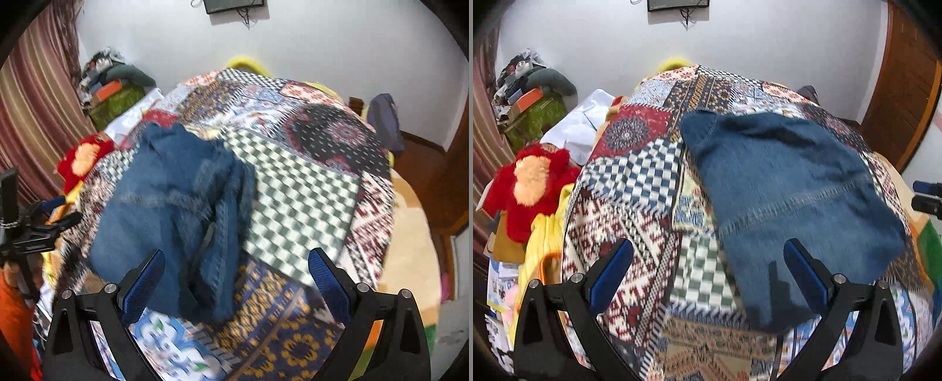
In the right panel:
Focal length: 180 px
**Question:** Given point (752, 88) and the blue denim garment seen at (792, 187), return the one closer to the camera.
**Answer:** the blue denim garment seen at (792, 187)

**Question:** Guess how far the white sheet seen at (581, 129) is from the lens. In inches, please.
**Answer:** 21.0 in

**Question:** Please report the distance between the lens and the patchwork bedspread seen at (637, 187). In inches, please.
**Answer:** 11.1 in

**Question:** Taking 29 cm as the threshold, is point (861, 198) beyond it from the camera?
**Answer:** no

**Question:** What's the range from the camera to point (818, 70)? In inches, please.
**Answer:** 44.9 in

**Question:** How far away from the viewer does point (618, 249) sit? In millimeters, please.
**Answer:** 89 mm

